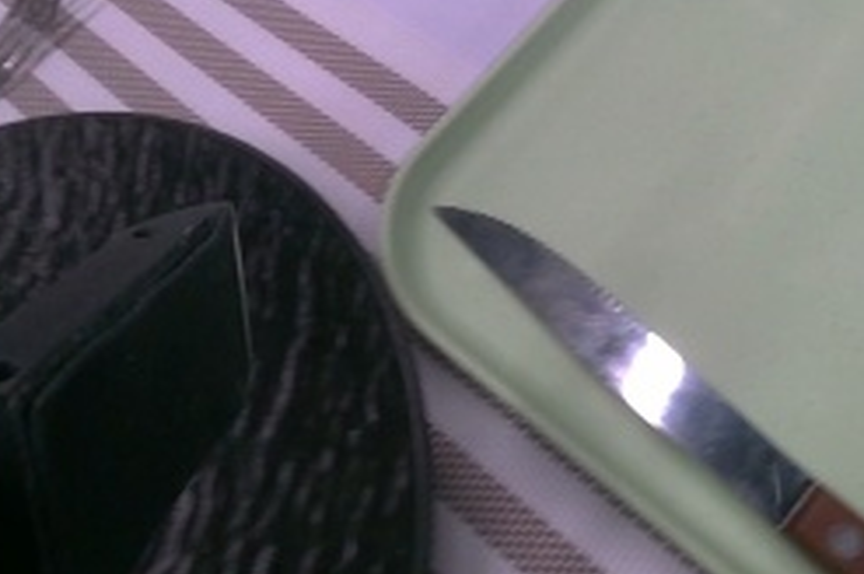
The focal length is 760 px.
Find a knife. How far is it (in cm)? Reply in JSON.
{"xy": [620, 351], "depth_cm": 17.1}
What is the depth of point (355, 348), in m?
0.164
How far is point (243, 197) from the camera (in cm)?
18.5
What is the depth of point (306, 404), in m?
0.164
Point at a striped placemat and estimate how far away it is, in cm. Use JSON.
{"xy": [229, 43], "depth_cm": 23.6}
